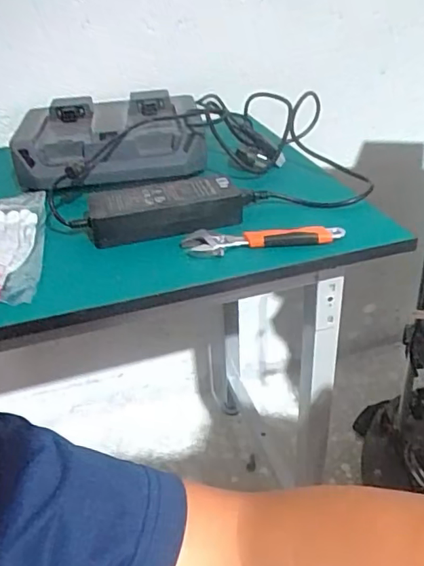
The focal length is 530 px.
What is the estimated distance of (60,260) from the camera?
644 mm

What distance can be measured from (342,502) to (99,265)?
0.42 meters

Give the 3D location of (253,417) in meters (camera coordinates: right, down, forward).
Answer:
(0.108, 0.351, 1.389)

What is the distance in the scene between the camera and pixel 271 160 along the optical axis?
2.737 feet

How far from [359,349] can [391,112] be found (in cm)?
64.3

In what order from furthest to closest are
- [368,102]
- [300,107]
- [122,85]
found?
[368,102] > [122,85] > [300,107]

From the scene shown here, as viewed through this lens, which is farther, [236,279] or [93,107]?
[93,107]

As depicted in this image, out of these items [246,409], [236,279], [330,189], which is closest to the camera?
[236,279]

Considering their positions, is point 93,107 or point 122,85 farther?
point 122,85

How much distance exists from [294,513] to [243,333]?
3.788 ft

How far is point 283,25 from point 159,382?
2.932ft

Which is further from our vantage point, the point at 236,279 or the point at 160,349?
the point at 160,349

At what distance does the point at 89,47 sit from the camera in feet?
3.16

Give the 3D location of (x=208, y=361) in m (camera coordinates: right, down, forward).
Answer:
(-0.008, 0.200, 1.361)

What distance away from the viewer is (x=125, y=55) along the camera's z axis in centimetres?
97.8

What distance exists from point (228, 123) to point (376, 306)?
0.82 meters

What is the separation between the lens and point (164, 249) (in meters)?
0.63

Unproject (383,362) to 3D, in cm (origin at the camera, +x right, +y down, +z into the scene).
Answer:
(49.9, 23.0, 154.1)

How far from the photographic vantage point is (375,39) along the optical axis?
1.16 meters

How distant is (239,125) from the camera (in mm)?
848

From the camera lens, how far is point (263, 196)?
2.330ft

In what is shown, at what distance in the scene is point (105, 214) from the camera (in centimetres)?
63.5

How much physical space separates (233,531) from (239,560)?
15mm
